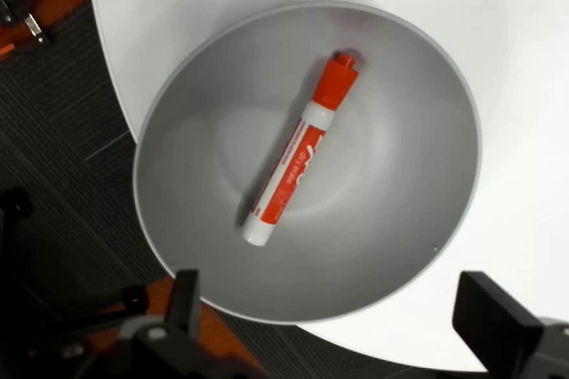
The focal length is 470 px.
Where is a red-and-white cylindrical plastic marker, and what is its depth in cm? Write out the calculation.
Pixel: (338, 78)
Endpoints: (252, 243), (349, 54)
Apparent span = √((349 − 252)² + (243 − 54)²) = 212 px
Actual span ≈ 12.2 cm
Depth = focal length × actual span ÷ apparent span = 470 × 12.2 ÷ 212 = 27.0 cm
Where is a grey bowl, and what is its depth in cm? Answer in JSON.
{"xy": [372, 217], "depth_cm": 29.6}
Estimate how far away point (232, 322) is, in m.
1.261
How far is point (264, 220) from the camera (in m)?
0.289
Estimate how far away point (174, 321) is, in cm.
12.4
